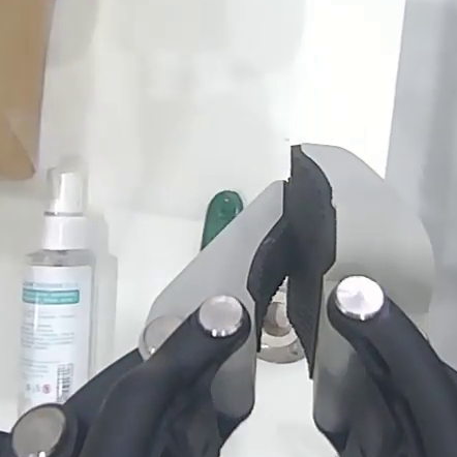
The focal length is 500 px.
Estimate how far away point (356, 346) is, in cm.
8.2
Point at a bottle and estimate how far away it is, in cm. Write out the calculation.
Location: (59, 273)
Endpoints: (23, 288), (93, 290)
Size in pixels = sqrt((93 - 23)^2 + (290 - 288)^2) = 70 px
Actual size: about 3.5 cm
Distance = focal length * actual size / size in pixels = 500 * 3.5 / 70 = 25.0 cm
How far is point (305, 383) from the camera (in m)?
0.279
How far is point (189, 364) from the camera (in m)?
0.079
